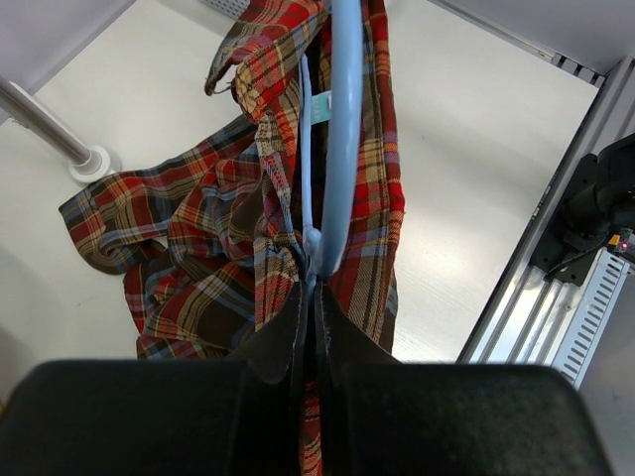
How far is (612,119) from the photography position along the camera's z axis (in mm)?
593

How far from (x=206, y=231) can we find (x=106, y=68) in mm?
363

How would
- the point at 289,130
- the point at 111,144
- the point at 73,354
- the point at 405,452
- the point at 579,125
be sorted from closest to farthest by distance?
1. the point at 405,452
2. the point at 289,130
3. the point at 73,354
4. the point at 111,144
5. the point at 579,125

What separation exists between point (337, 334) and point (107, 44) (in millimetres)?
700

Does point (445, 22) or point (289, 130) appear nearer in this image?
point (289, 130)

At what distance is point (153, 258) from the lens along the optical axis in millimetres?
479

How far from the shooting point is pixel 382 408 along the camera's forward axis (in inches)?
1.25

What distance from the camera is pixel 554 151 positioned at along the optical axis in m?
0.574

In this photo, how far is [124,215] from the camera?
1.565ft

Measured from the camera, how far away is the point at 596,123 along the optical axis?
590 mm

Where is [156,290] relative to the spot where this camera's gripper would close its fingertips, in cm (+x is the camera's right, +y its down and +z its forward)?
(-18.5, 3.6, 29.2)

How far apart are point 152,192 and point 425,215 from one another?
14.51 inches

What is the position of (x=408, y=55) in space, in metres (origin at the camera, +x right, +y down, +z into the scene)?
(0.143, -0.299, 0.616)

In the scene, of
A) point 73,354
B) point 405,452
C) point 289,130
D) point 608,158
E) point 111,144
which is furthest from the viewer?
point 111,144

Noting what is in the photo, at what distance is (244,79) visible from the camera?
0.535ft

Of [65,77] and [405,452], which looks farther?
[65,77]

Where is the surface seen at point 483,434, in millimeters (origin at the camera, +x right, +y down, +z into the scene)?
(13, 15, 30)

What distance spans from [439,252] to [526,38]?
439 millimetres

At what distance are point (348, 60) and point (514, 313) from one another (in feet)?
1.610

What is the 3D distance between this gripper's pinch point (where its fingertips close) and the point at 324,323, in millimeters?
50

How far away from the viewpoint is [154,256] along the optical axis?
0.481 m

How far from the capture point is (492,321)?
1.622 feet

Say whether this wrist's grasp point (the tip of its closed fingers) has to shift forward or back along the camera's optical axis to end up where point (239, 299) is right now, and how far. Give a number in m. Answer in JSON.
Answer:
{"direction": "forward", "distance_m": 0.236}

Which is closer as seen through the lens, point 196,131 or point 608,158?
point 608,158

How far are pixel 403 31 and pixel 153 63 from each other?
15.89 inches

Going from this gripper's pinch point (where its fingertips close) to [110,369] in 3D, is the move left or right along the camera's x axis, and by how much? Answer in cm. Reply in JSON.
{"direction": "left", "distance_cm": 1.7}

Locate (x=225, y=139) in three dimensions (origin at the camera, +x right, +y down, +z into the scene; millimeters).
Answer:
(-130, -142, 536)
